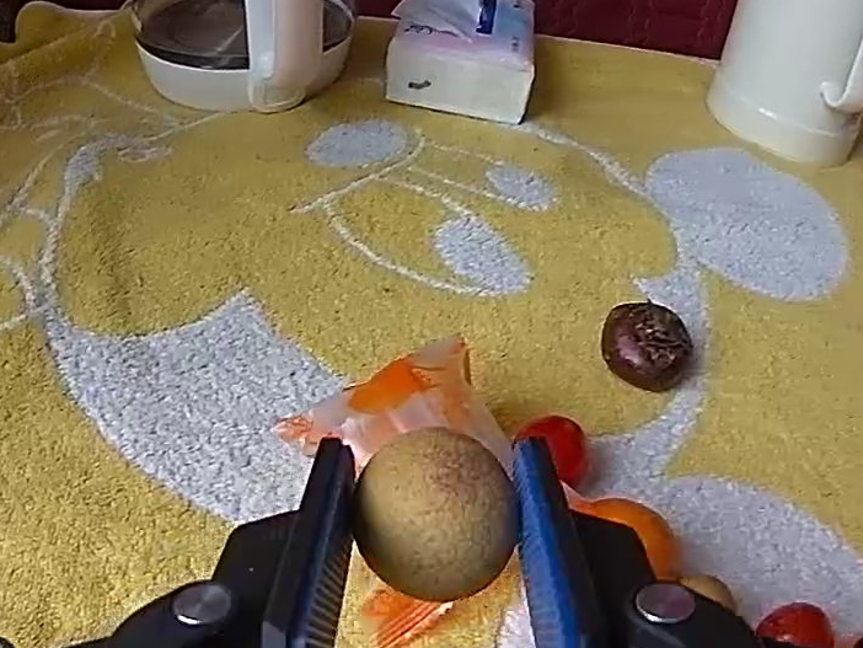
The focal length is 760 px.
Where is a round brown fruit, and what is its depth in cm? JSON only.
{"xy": [437, 501], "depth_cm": 10.9}
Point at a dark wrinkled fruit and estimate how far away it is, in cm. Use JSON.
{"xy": [648, 346], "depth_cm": 30.6}
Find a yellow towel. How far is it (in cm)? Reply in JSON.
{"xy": [6, 401], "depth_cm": 26.1}
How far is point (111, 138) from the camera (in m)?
0.41
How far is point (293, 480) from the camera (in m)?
0.26
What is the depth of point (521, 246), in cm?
38.1
